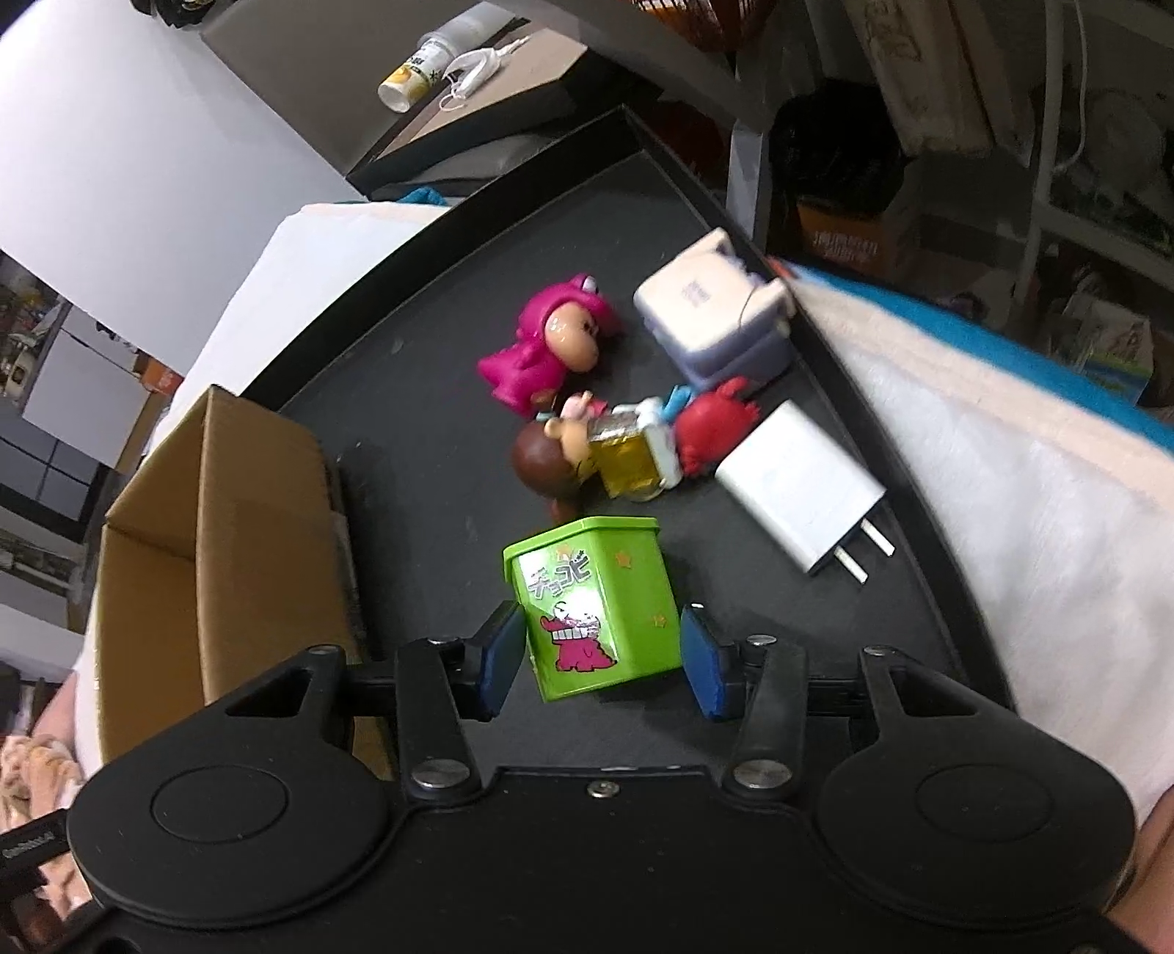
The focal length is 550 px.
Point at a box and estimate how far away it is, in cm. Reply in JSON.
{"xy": [588, 581], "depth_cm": 13.7}
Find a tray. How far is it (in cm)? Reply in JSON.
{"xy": [381, 379], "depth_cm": 31.2}
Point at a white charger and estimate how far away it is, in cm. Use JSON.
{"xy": [797, 481], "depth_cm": 16.8}
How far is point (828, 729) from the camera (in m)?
0.139
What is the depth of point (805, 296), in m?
0.201
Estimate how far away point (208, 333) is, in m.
1.283
